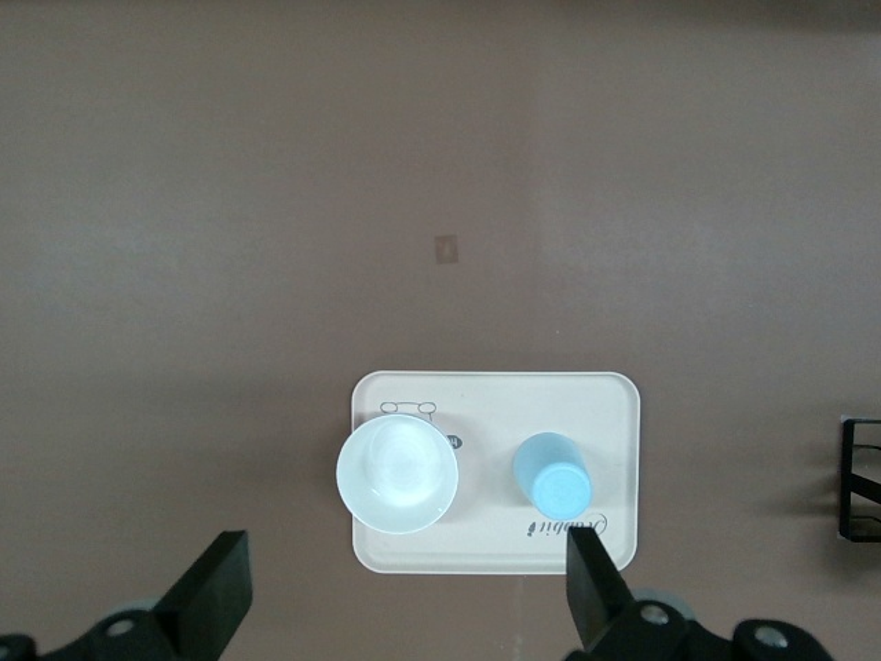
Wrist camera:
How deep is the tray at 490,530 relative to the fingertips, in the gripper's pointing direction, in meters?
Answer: Approx. 0.400 meters.
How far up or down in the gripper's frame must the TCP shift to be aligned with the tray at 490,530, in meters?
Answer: Down by 0.185 meters.
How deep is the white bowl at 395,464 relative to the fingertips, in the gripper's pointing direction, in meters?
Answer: Approx. 0.388 meters.
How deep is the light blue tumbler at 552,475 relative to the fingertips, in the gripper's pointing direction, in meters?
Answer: Approx. 0.321 meters.
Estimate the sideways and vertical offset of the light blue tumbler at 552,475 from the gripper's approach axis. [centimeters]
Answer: Right by 10.9 centimeters, down by 9.5 centimeters.
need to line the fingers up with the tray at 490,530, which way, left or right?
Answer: Right.
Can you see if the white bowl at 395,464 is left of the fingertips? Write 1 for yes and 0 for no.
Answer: 1
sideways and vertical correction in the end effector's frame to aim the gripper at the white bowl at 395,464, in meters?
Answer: Left by 0.042 meters, down by 0.107 meters.
